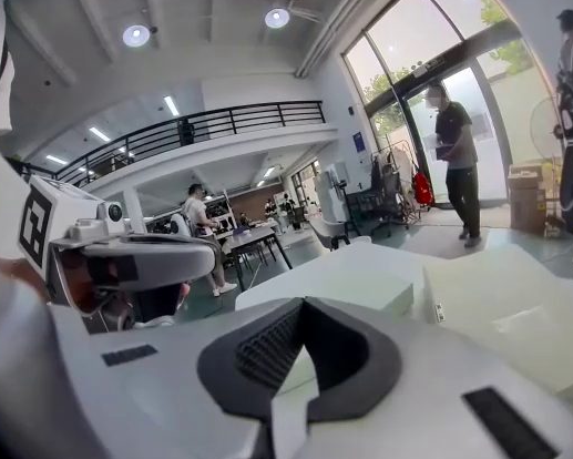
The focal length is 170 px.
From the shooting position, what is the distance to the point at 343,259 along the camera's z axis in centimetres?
63.6

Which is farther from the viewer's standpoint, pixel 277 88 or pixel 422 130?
pixel 277 88

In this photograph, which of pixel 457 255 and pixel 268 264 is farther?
pixel 268 264

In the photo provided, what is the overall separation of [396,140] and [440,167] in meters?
1.152

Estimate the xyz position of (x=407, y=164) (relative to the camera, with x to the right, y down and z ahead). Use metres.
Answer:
(2.264, -1.195, 2.515)

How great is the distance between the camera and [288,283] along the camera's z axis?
0.605 m

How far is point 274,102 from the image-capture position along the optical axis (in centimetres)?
368.3

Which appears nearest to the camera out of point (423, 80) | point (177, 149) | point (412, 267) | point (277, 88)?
point (412, 267)

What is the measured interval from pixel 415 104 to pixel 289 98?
3.276m

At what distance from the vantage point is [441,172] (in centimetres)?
222.2

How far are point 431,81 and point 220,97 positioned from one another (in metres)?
4.703

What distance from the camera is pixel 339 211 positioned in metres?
4.532

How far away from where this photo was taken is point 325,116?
4213 millimetres

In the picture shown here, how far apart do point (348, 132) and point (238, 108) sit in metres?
2.866

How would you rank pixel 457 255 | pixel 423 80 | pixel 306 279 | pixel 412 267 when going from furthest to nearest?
pixel 423 80
pixel 457 255
pixel 306 279
pixel 412 267

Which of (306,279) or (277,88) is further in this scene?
(277,88)

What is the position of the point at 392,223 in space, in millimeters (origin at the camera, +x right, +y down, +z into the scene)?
(2038, -87, 2831)

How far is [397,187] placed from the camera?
7.815 ft

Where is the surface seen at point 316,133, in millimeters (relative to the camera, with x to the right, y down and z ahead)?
(761, -2539, 3937)

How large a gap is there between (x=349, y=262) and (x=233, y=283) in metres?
2.629

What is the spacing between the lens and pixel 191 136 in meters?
3.236

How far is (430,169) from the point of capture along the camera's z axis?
7.902ft

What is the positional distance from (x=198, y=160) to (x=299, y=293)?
365.6 cm
